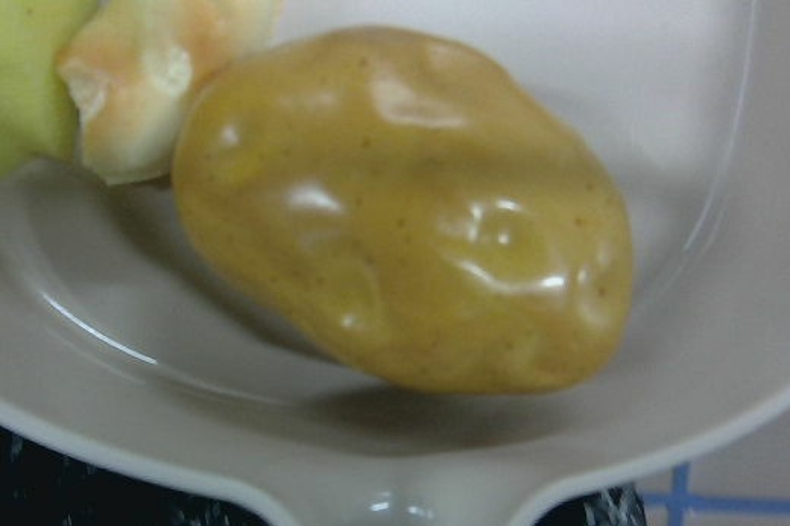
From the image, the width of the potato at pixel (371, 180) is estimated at 66 mm.
